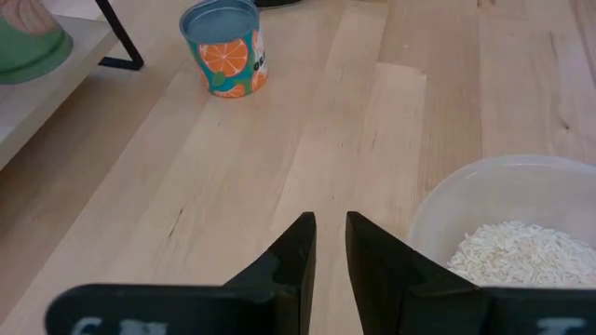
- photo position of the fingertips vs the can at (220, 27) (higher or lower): lower
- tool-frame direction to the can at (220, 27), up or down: up
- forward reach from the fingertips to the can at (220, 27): 18 centimeters
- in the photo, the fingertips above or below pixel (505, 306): above
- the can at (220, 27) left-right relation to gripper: left
